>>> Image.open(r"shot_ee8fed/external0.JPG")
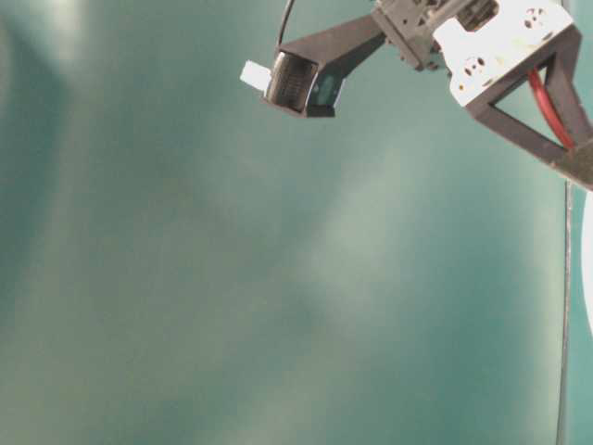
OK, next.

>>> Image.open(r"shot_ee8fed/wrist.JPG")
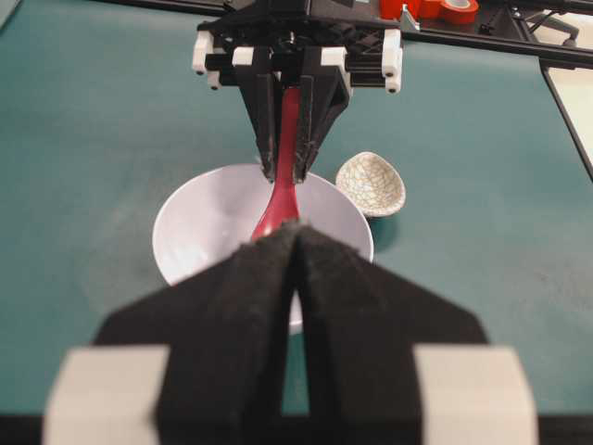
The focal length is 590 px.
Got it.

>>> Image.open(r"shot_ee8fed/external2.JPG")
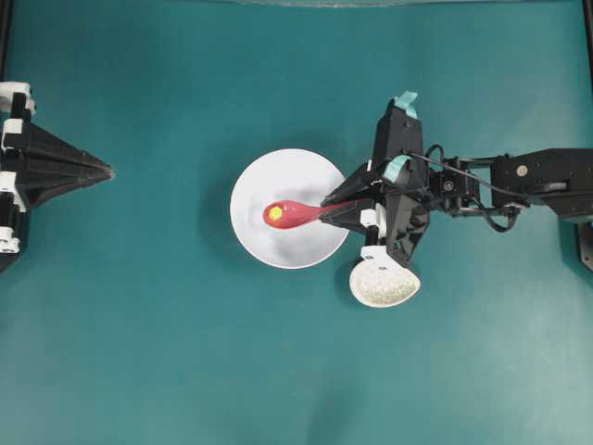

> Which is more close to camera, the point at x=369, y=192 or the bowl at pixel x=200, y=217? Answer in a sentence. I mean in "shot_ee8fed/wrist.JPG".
It's the bowl at pixel x=200, y=217.
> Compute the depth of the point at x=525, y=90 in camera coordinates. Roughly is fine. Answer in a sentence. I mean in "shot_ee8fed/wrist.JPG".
It's 34 cm away.
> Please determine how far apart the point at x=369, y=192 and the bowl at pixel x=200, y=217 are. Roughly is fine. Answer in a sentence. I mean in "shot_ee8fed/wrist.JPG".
That's roughly 8 cm.
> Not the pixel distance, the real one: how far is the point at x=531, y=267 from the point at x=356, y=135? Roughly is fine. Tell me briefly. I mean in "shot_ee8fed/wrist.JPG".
11 cm or so.
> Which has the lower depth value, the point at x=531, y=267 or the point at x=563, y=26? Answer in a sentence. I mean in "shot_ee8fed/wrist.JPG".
That's the point at x=531, y=267.
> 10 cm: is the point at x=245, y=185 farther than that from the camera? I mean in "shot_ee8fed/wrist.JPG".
yep
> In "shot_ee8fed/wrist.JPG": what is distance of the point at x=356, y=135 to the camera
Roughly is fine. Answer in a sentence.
I'd estimate 30 cm.
